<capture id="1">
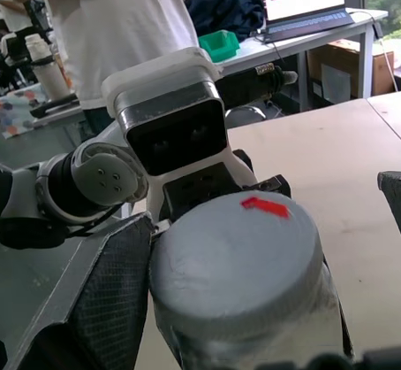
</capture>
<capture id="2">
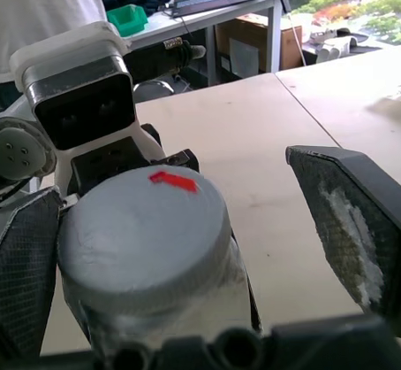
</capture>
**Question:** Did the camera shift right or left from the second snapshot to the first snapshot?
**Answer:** left

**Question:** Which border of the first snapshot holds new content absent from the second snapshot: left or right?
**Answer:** left

